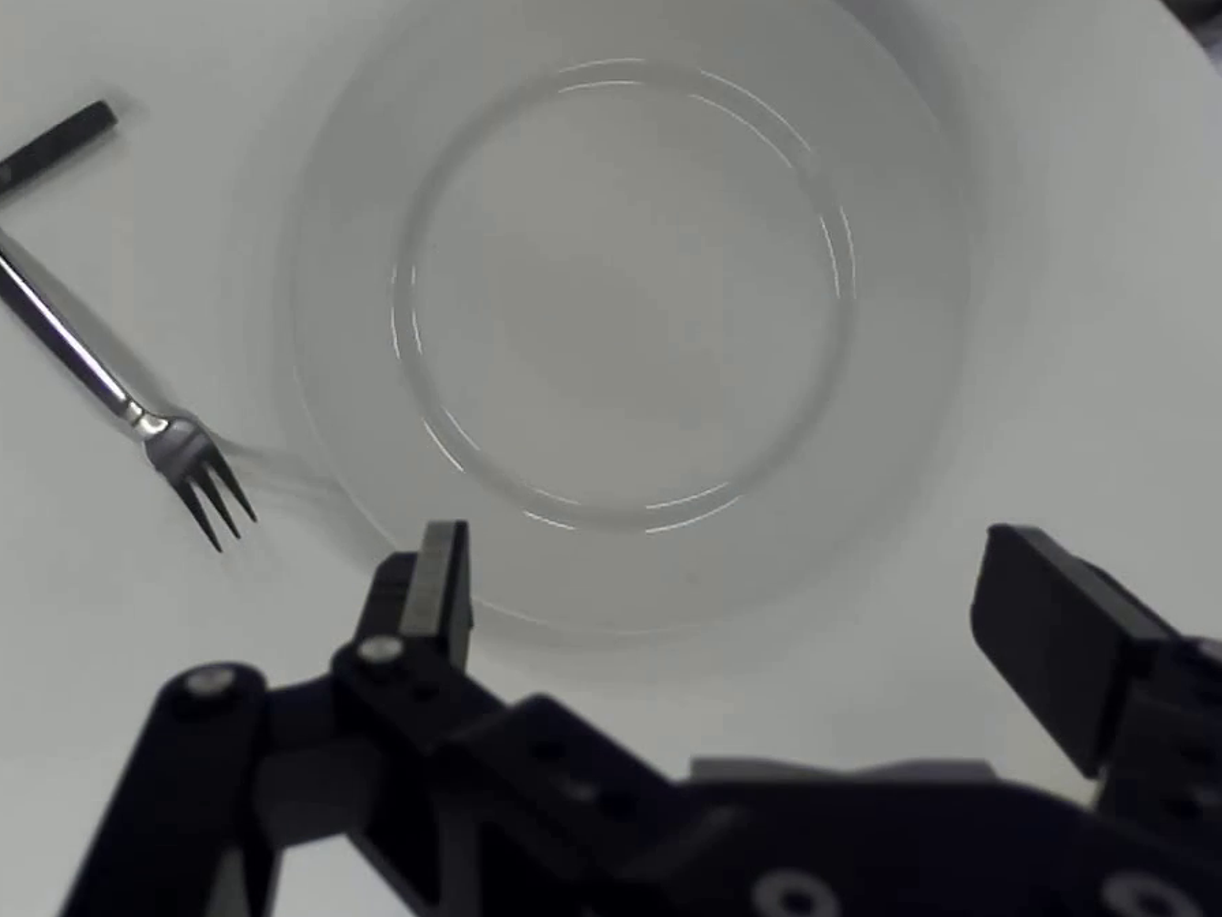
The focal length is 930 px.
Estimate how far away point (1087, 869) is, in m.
0.073
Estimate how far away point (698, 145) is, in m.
0.356
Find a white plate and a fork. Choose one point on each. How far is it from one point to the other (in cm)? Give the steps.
White plate: at (630, 251), depth ≈ 36.2 cm
Fork: at (175, 438), depth ≈ 37.5 cm
Difference in the image plane ≈ 19.5 cm
Depth difference = 37.5 - 36.2 = 1.3 cm
Distance = √(difference in the image plane² + depth difference²) = √(19.5² + 1.3²) = 19.5 cm
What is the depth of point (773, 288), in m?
0.363
